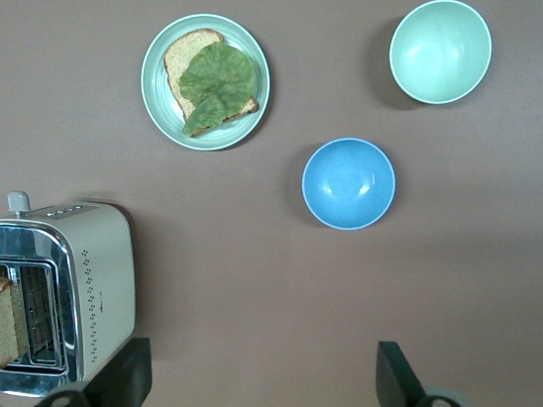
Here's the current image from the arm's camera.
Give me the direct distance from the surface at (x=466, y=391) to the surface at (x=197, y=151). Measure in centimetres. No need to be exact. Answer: 62 centimetres
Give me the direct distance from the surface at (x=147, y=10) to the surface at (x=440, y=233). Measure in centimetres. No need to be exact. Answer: 58 centimetres
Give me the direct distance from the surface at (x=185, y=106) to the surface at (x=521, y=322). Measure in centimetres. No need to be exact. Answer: 65 centimetres
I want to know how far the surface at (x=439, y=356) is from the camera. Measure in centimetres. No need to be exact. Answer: 64 centimetres
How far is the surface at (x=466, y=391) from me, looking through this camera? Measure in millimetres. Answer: 640 millimetres
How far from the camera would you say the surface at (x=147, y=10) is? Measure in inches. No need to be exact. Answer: 24 inches
